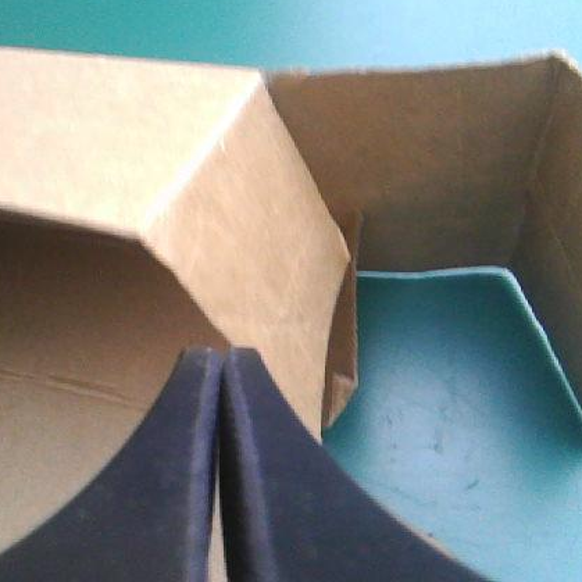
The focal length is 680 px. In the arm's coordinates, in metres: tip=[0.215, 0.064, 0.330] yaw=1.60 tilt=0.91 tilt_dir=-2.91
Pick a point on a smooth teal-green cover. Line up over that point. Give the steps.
Smooth teal-green cover: pixel (460, 432)
Going straight down, the gripper lands at: (334, 534)
Offset right in the image: about 0.063 m
Offset up in the image: about 0.047 m
Image right, in the arm's axes = (cos(yaw), sin(yaw)) = (cos(1.60), sin(1.60)) = (-0.029, 1.000)
Image up, in the arm's axes = (-sin(yaw), cos(yaw)) = (-1.000, -0.029)
Move = offset right * image right + offset up * image up = 0.063 * (-0.029, 1.000) + 0.047 * (-1.000, -0.029) = (-0.049, 0.062) m
Goal = tip + move = (0.215, 0.064) + (-0.049, 0.062) = (0.166, 0.126) m
Length of the move = sqrt((-0.049)^2 + 0.062^2) = 0.079 m
Lined up before the move (within 0.02 m)? 0.079 >= 0.02, so no
